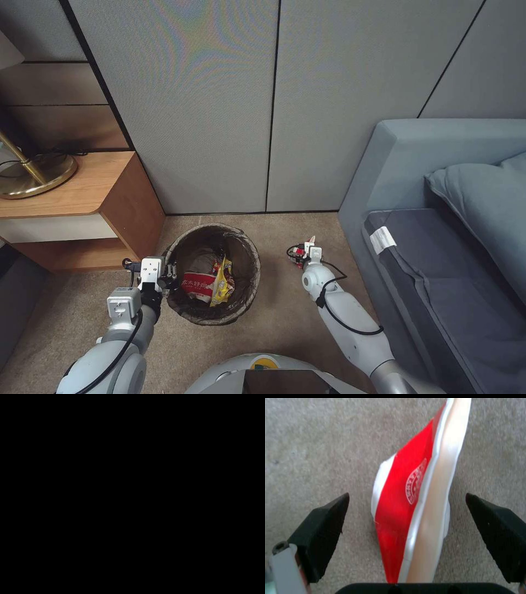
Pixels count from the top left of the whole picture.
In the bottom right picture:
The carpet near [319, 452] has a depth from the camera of 0.19 m.
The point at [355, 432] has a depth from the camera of 0.20 m.
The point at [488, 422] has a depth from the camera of 0.20 m.
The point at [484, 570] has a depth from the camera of 0.15 m.
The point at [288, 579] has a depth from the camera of 0.06 m.
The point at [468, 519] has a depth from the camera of 0.16 m.
